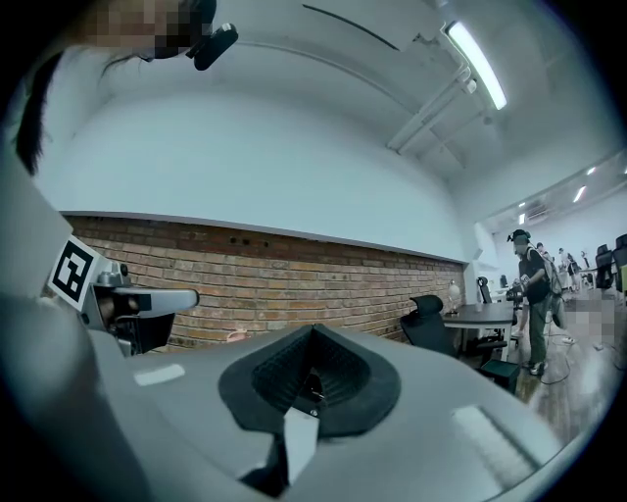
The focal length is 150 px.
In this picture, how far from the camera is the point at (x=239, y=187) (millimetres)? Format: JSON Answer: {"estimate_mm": 762}
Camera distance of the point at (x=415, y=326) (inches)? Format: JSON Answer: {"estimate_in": 35.2}
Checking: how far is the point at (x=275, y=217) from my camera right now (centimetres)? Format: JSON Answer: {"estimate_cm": 79.3}
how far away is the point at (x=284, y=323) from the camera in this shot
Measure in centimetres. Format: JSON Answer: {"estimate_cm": 80.1}
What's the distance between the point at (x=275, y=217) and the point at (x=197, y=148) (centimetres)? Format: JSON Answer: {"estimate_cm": 75.9}
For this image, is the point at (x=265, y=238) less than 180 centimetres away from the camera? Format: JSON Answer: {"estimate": true}
